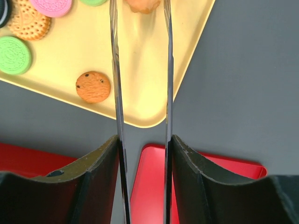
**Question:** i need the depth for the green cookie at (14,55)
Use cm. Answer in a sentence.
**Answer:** Measured from the camera, the green cookie at (14,55) is 21 cm away.

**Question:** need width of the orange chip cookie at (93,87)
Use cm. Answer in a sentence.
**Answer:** The span of the orange chip cookie at (93,87) from edge to edge is 4 cm.

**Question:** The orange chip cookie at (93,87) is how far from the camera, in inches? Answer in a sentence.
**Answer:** The distance from the camera to the orange chip cookie at (93,87) is 9 in.

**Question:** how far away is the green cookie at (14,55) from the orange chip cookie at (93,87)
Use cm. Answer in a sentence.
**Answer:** The distance separating the orange chip cookie at (93,87) and the green cookie at (14,55) is roughly 10 cm.

